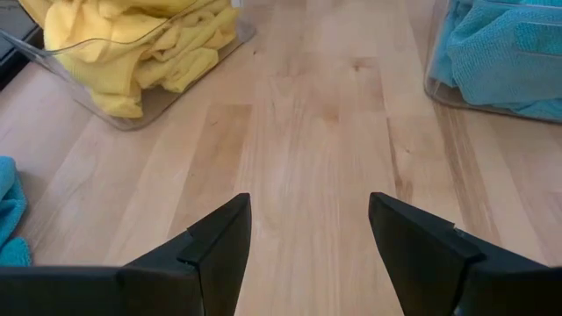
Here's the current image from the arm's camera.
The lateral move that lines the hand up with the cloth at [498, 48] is 0.155 metres right.
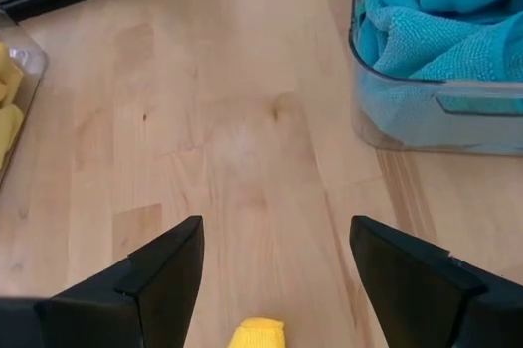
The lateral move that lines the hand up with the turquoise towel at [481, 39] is 0.104 metres right.
